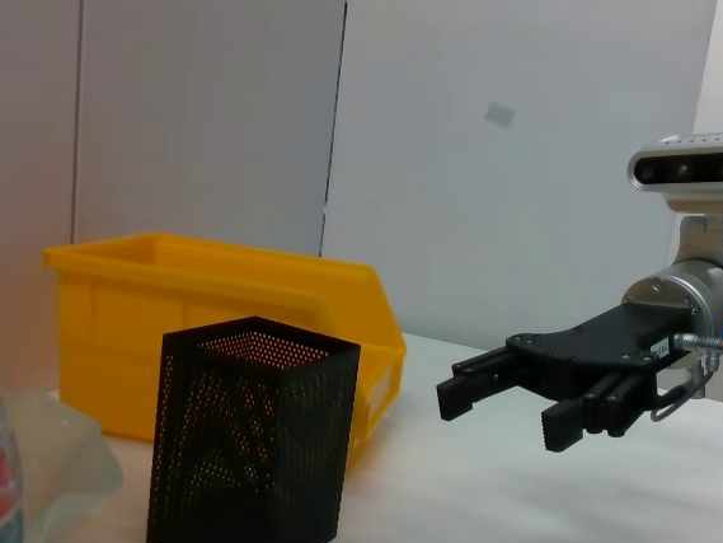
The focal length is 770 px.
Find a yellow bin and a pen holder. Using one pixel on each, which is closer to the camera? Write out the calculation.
Yellow bin: at (136, 289), depth ~ 48.8 cm
Pen holder: at (256, 393), depth ~ 35.2 cm
Comparison: 35.2 < 48.8
Closer to the camera: pen holder
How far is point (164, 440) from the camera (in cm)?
37.9
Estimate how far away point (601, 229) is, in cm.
85.9
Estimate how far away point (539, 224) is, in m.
0.879
